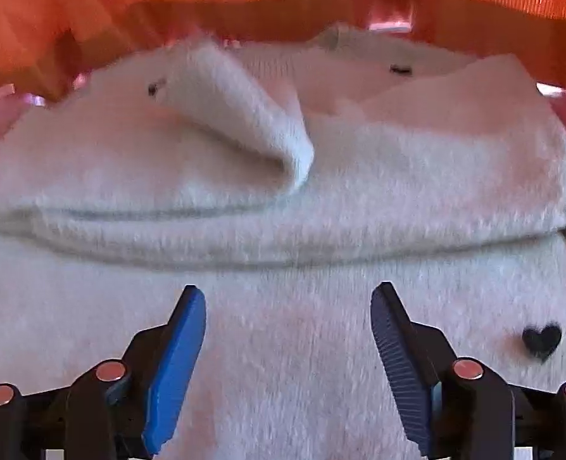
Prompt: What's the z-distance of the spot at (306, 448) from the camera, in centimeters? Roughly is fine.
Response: The camera is 13 cm from the spot at (306, 448).

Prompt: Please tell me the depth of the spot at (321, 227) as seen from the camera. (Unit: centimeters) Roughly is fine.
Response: I'd say 20 cm.

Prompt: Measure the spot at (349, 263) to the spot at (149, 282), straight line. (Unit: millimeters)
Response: approx 103 mm

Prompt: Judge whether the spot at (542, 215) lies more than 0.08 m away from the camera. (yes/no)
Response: Yes.

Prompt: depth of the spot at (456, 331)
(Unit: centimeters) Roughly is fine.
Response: Around 15 cm.

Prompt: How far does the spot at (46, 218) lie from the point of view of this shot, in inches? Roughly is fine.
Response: 9 in from the camera.

